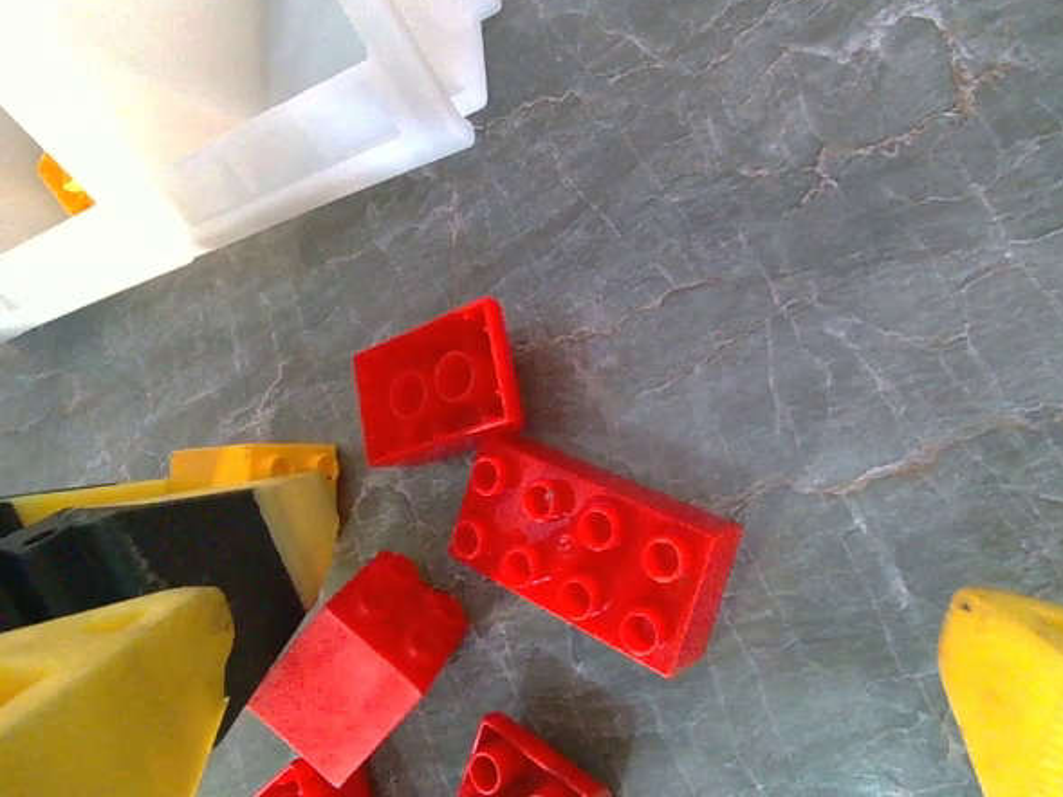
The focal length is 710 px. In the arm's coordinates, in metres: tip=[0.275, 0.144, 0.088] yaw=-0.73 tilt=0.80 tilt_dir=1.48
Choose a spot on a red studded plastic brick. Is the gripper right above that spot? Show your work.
Red studded plastic brick: pixel (623, 561)
Where the gripper would land: (762, 563)
Gap right in the picture ≈ -0.024 m
Gap up in the picture ≈ 0.001 m
Picture right, in the arm's axes = (cos(yaw), sin(yaw)) = (cos(-0.73), sin(-0.73)) = (0.745, -0.667)
Picture up, in the arm's axes = (-sin(yaw), cos(yaw)) = (0.667, 0.745)
Move = gap right * picture right + gap up * picture up = -0.024 * (0.745, -0.667) + 0.001 * (0.667, 0.745) = (-0.017, 0.017) m
Target = tip + move = (0.275, 0.144) + (-0.017, 0.017) = (0.258, 0.161) m
Distance to move = sqrt((-0.017)^2 + 0.017^2) = 0.024 m
Lined up (within 0.02 m)? 0.024 >= 0.02, so no
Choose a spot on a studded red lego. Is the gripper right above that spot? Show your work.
Studded red lego: pixel (370, 653)
Where the gripper would land: (762, 563)
Gap right in the picture ≈ -0.085 m
Gap up in the picture ≈ -0.022 m
Picture right, in the arm's axes = (cos(yaw), sin(yaw)) = (cos(-0.73), sin(-0.73)) = (0.745, -0.667)
Picture up, in the arm's axes = (-sin(yaw), cos(yaw)) = (0.667, 0.745)
Move = gap right * picture right + gap up * picture up = -0.085 * (0.745, -0.667) + (-0.022) * (0.667, 0.745) = (-0.078, 0.040) m
Target = tip + move = (0.275, 0.144) + (-0.078, 0.040) = (0.197, 0.184) m
Distance to move = sqrt((-0.078)^2 + 0.040^2) = 0.088 m
Lined up (within 0.02 m)? 0.088 >= 0.02, so no
